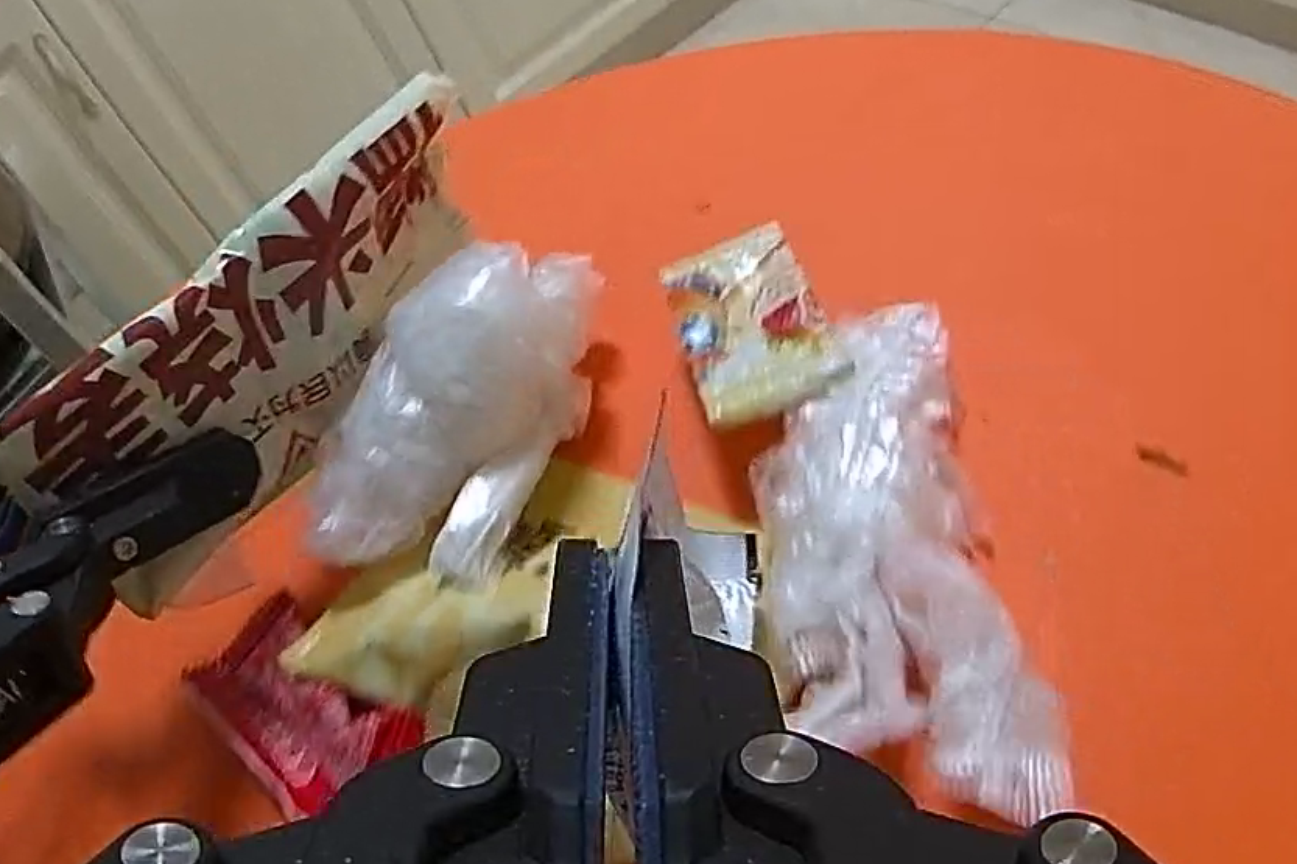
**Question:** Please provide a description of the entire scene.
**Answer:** A black robotic gripper is positioned over a round orange tabletop scattered with crumpled clear plastic, yellow packaging and a red wrapper. On the left stands a pale bag printed with large dark red Chinese characters, with part of another black mechanical device in front of it. Cream-coloured cabinet doors and a light tiled floor are visible in the background.

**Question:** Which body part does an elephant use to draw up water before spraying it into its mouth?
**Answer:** An elephant uses its trunk.

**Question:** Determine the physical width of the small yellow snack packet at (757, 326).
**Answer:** 3.3 cm

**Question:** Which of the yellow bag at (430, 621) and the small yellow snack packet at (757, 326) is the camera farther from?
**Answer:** the small yellow snack packet

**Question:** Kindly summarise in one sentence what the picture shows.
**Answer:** The picture shows a black gripper working among discarded wrappers and plastic packaging on an orange table.

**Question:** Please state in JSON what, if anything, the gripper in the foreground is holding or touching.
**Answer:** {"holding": "a thin, flat piece of packaging or sheet-like material"}

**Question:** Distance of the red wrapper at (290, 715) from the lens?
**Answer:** 18.9 cm

